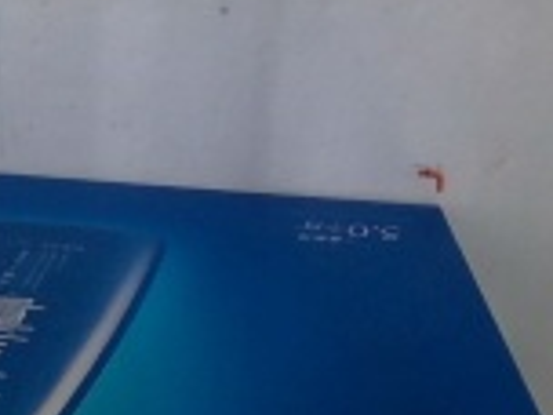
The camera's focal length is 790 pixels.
- How far does the surface at (227, 23) lie from the point of view of this shot?
- Close to 25.5 centimetres.
- What's the straight distance from the surface at (420, 205) over to the surface at (543, 300)?
- It comes to 6.0 centimetres.
- Does the surface at (165, 60) fall at a range of less than 20 centimetres from the camera? (Y/N)
- N
